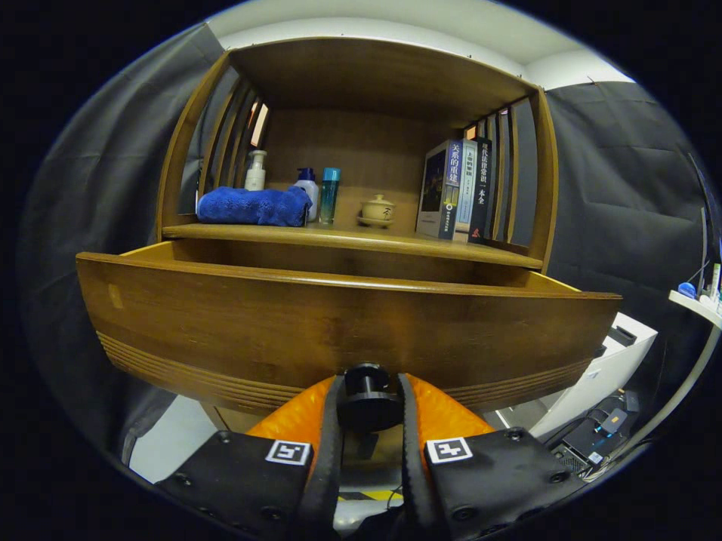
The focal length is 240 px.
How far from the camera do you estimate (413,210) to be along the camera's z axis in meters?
0.63

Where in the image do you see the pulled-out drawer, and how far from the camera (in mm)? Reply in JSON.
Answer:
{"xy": [335, 331], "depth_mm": 144}

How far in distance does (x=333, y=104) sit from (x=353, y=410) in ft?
2.32

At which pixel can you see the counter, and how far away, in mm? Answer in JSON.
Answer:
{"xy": [350, 240], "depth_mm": 281}

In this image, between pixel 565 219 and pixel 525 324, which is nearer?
pixel 525 324

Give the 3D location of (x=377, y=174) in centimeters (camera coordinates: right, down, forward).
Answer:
(4.1, -29.3, 60.2)

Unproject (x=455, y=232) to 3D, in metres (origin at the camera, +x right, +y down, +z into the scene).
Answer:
(0.190, -0.090, 0.458)

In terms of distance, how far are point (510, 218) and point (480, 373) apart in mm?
341

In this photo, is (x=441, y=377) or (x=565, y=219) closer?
(x=441, y=377)

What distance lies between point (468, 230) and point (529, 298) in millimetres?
349

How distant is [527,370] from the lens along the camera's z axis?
161mm

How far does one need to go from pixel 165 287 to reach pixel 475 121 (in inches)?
28.67

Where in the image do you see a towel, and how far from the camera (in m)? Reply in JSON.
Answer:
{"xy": [252, 206], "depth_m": 0.333}

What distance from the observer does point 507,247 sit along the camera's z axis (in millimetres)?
374

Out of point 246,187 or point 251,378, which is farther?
point 246,187

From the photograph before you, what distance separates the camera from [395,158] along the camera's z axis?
1.937 feet

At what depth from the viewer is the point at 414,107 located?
46.8 cm

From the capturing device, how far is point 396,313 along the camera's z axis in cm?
14.2

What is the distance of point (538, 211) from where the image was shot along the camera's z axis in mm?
284

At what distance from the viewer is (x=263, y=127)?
0.52m
